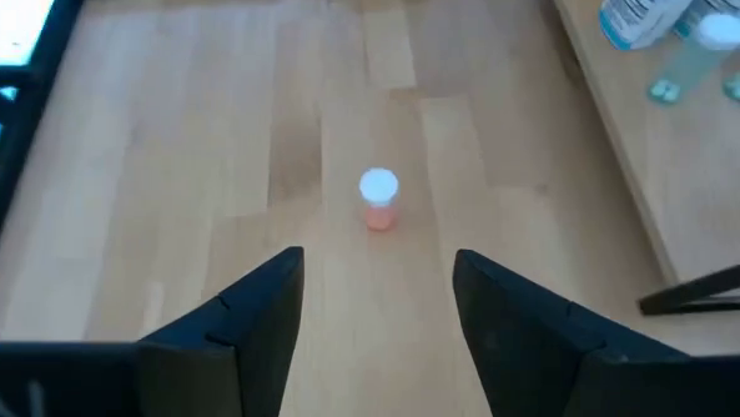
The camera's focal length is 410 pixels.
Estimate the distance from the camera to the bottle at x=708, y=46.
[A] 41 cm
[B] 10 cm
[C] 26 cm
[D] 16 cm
C
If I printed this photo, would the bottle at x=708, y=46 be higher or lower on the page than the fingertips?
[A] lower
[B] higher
B
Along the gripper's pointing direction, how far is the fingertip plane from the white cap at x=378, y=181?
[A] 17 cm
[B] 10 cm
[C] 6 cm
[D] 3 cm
A
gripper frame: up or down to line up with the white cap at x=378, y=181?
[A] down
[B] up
A
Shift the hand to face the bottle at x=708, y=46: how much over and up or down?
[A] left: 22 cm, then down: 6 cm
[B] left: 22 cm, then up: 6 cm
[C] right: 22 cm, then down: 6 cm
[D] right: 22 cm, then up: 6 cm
D
